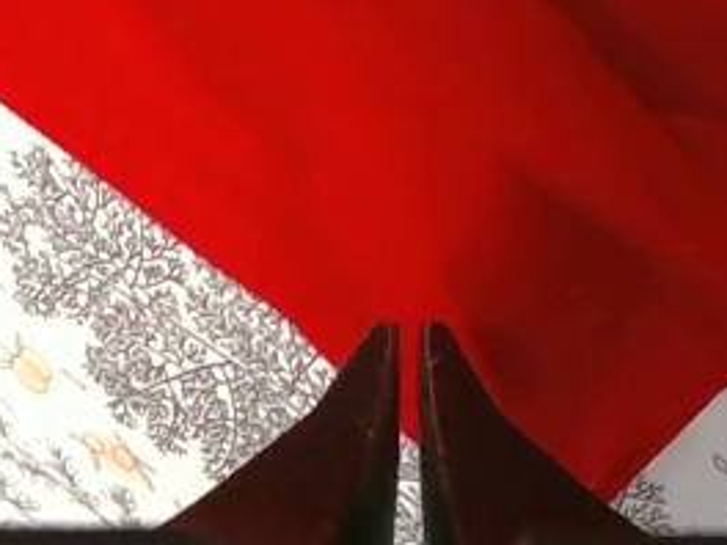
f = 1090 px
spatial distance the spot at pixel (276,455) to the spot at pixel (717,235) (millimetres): 64
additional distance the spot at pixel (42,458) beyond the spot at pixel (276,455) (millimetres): 184
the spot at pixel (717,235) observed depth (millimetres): 130
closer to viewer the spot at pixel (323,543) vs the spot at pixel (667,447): spot at pixel (323,543)
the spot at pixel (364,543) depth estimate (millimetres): 78
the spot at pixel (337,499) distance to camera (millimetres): 87
